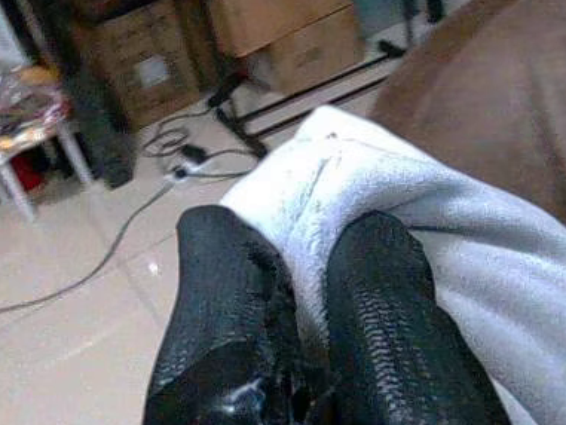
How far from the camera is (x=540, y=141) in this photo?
2.140 ft

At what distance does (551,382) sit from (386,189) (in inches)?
1.55

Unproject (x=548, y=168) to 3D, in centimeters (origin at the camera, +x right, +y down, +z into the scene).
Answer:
(28.4, -4.8, 66.2)

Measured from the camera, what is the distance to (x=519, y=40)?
0.634 meters

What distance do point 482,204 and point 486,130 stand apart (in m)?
0.576

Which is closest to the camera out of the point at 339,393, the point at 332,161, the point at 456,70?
the point at 339,393

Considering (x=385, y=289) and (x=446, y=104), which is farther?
(x=446, y=104)

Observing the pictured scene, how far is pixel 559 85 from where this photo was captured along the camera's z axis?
2.085 feet

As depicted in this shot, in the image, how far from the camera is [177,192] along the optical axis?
5.634 ft

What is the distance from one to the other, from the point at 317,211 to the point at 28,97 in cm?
169.4

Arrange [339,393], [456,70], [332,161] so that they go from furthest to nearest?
[456,70] > [332,161] > [339,393]

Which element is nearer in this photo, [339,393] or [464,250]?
[339,393]

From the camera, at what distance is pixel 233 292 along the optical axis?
2.76 inches

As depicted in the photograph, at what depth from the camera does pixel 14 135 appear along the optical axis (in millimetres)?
1613

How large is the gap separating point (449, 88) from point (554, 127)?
11.6 centimetres

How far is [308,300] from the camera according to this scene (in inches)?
3.28

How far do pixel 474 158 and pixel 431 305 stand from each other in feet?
2.023

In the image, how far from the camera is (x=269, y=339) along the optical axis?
0.064 m

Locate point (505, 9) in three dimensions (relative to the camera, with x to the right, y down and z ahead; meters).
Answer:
(0.237, -0.216, 0.646)

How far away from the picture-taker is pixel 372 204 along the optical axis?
93mm

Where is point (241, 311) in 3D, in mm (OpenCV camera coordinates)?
(-5, 11, 67)

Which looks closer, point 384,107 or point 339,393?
point 339,393

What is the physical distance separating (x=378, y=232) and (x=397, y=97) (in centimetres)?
61.0
